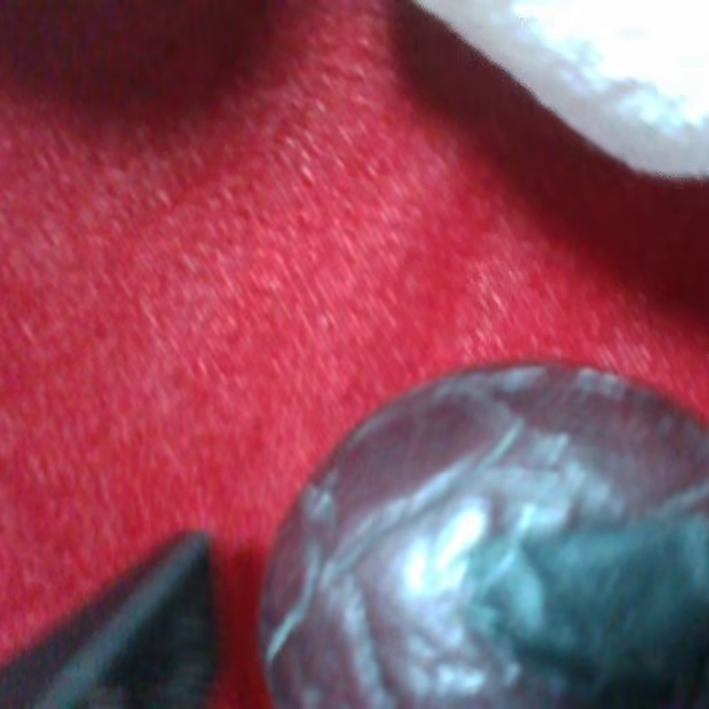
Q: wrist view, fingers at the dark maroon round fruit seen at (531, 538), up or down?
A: Up.
